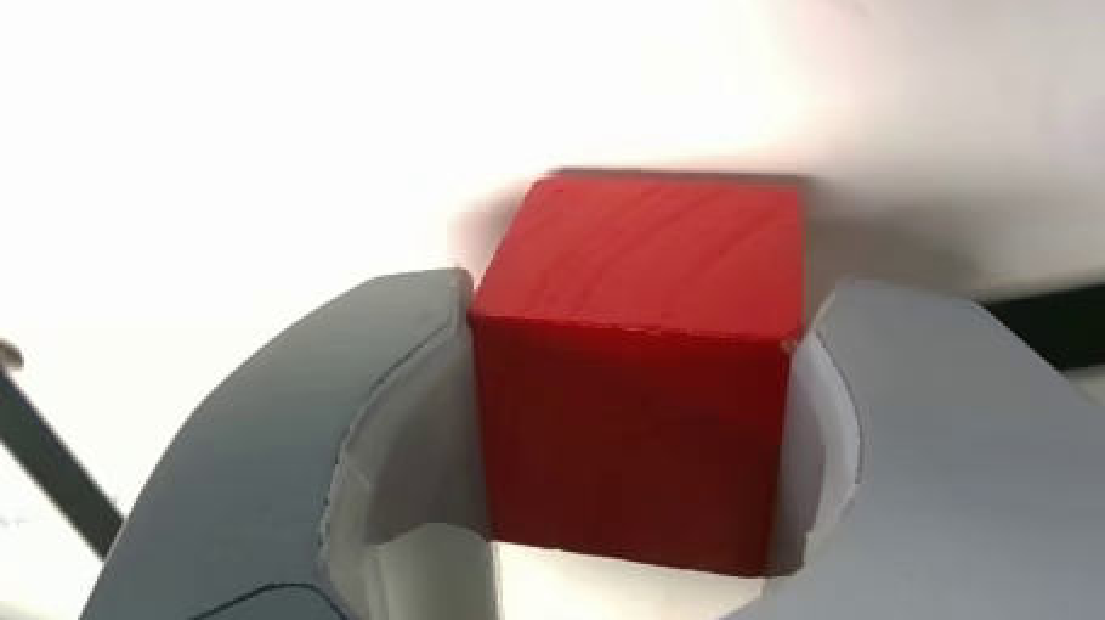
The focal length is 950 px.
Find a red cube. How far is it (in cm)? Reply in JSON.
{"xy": [639, 300], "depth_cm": 11.7}
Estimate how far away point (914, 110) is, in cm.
13.3
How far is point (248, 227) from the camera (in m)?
0.176
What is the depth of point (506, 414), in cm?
12.3
